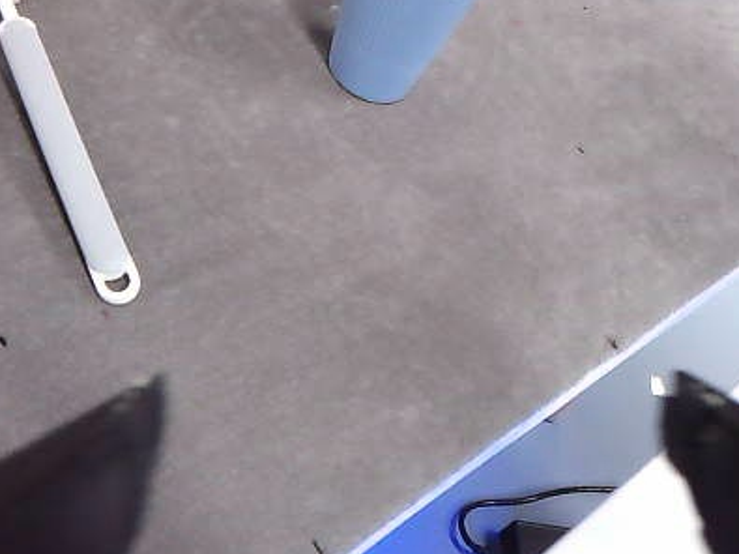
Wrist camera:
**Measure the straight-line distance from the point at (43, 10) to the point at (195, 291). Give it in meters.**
Roughly 0.20 meters

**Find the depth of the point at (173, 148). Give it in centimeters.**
Roughly 46 centimeters

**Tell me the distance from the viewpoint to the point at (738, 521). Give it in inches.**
Roughly 4 inches

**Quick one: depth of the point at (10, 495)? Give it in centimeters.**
Roughly 10 centimeters

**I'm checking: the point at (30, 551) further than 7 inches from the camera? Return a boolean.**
False

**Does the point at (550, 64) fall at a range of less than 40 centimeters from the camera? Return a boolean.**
False

